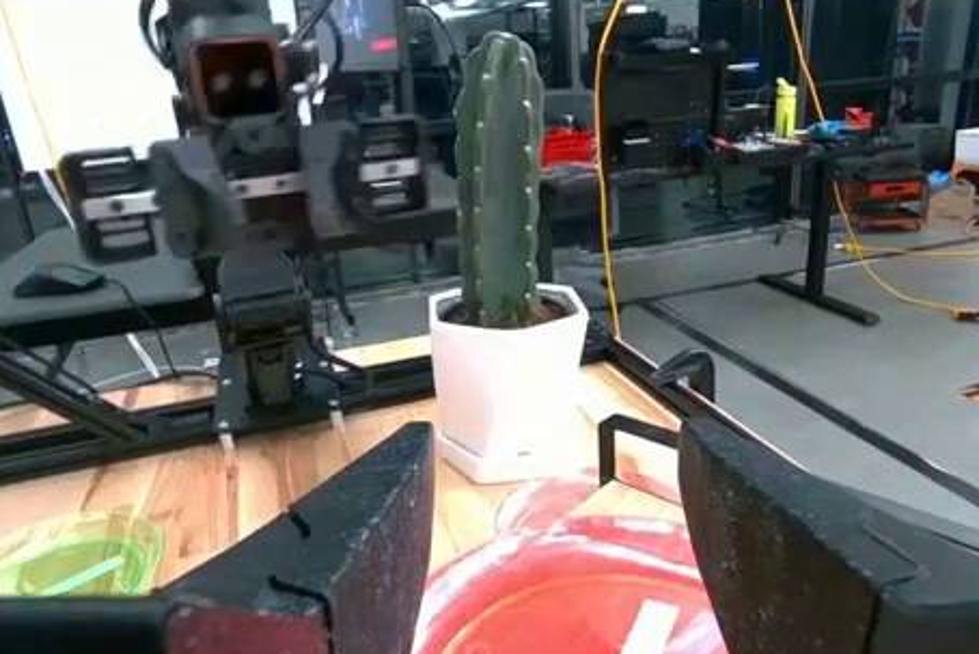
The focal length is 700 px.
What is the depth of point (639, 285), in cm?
400.0
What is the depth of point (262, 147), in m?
0.37
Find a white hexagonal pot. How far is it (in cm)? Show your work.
Pixel: (505, 370)
Endpoints: (437, 388), (579, 381)
Apparent size = √((579 - 437)² + (388 - 381)²) = 142 px
Physical size ≈ 12.1 cm
Distance from the camera = focal length × physical size / apparent size = 700 × 12.1 / 142 = 59.6 cm
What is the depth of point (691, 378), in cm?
73.4
